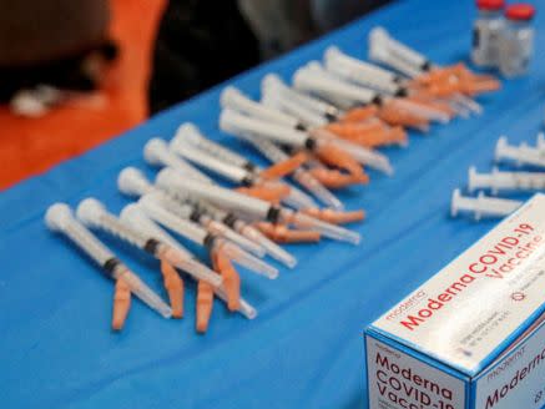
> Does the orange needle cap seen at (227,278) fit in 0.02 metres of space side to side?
yes
